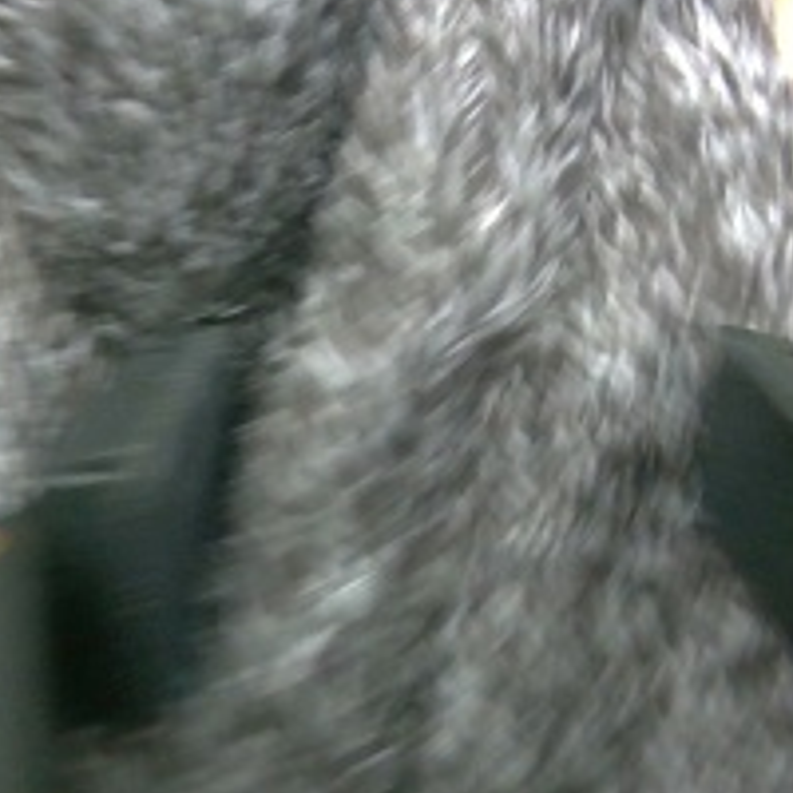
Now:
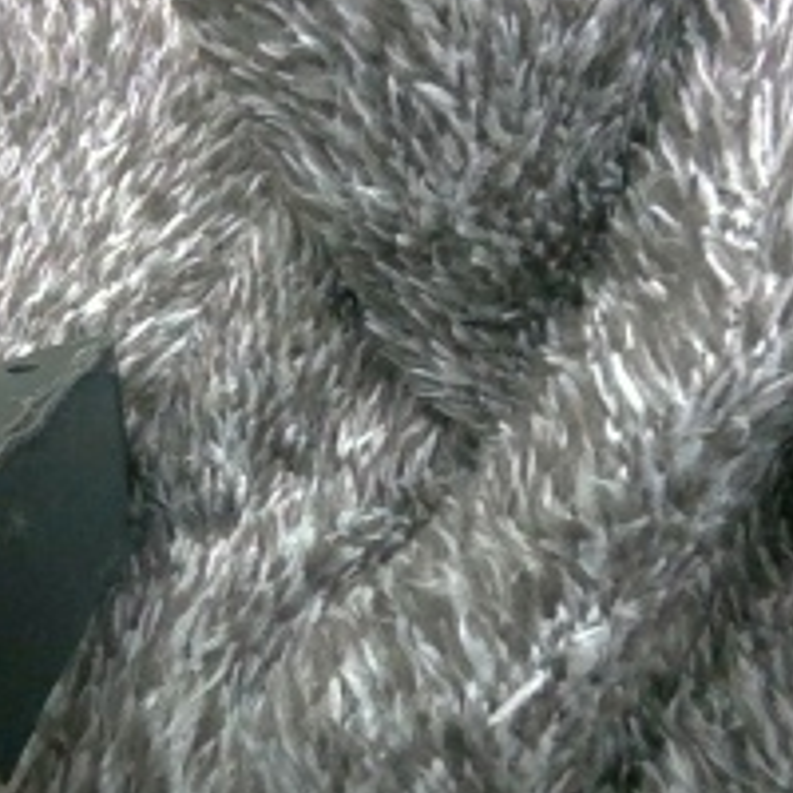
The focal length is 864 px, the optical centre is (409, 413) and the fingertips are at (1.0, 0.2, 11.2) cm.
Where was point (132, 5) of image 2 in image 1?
out of view
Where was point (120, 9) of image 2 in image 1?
out of view
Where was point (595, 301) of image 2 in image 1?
[313, 289]
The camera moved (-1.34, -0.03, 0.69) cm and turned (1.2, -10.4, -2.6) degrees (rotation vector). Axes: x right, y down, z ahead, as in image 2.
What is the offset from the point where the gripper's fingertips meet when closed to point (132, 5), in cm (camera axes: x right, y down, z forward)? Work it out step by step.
Same point in image 1: out of view, so can't triangulate
Depth ≈ 11.4 cm
Right of the camera = (x - centre x) · depth / focal length = (132 - 409) · 11.4 / 864 = -3.7 cm
Down from the camera = (y - centre y) · depth / focal length = (5 - 413) · 11.4 / 864 = -5.4 cm
Offset = (right, down, depth) - fingertips = (-3.7, -5.4, 11.4) - (1.0, 0.2, 11.2) = (-4.7, -5.6, 0.2) cm
Between the fingers? no
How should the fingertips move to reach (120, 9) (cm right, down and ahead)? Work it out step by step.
Same point in image 1: out of view, so can't triangulate
Depth ≈ 11.4 cm
Right of the camera = (x - centre x) · depth / focal length = (120 - 409) · 11.4 / 864 = -3.8 cm
Down from the camera = (y - centre y) · depth / focal length = (9 - 413) · 11.4 / 864 = -5.3 cm
Offset = (right, down, depth) - fingertips = (-3.8, -5.3, 11.4) - (1.0, 0.2, 11.2) = (-4.8, -5.5, 0.2) cm
Between the fingers? no
